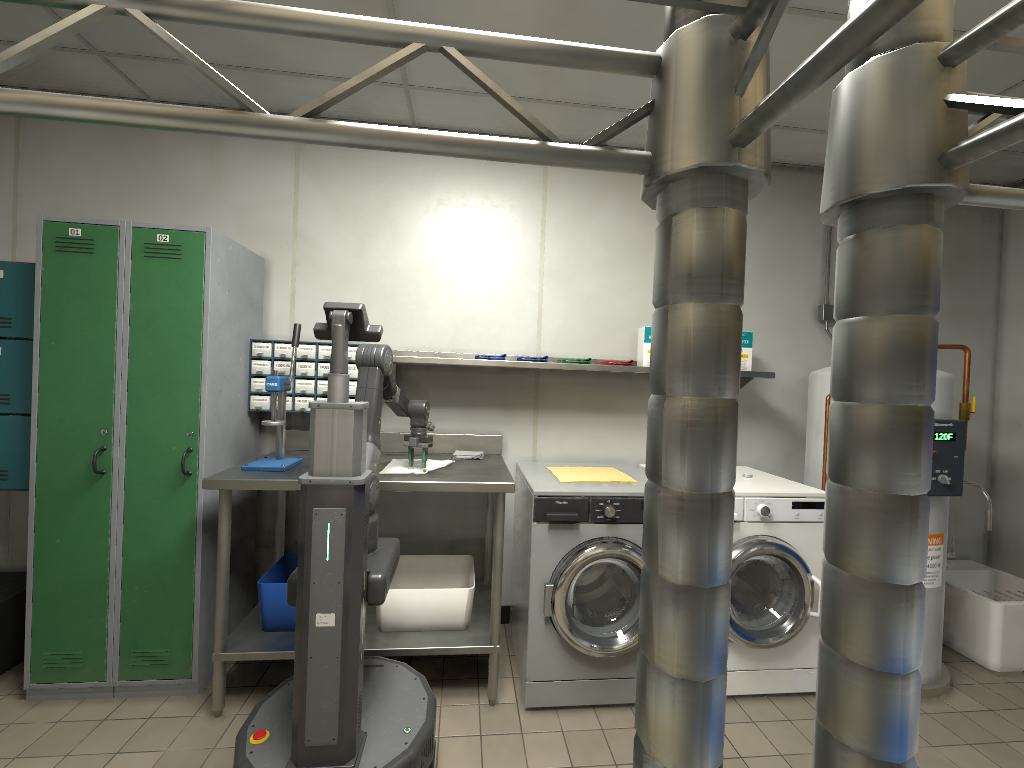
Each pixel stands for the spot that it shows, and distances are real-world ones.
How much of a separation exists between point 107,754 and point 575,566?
1646mm

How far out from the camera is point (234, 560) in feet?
6.352

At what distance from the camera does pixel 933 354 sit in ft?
0.409

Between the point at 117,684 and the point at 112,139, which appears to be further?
the point at 112,139

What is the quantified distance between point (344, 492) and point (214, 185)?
1.861m

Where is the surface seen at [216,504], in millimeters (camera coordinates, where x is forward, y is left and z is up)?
(1776, 1193, -486)

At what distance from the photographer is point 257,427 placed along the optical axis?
6.909ft

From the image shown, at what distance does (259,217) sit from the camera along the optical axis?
2.121 m

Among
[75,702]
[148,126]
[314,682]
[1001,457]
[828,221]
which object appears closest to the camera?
[148,126]

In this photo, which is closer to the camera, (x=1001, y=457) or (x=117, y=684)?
(x=117, y=684)

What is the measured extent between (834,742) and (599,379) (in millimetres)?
2217

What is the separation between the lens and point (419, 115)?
82.14 inches

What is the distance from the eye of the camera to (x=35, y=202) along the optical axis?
2.016 m

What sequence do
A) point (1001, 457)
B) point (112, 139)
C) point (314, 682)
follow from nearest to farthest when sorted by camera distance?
point (314, 682) → point (112, 139) → point (1001, 457)

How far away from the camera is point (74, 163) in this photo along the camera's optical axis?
6.664 feet

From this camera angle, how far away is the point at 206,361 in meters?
1.675

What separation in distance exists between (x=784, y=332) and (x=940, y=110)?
2.700 metres

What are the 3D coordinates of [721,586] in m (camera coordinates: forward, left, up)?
(0.119, -0.057, -0.055)

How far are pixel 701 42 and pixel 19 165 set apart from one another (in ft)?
10.208

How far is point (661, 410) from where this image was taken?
0.123 m

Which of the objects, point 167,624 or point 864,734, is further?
point 167,624

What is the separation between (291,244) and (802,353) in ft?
9.012

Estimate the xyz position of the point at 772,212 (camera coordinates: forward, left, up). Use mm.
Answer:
(2407, -1426, 939)
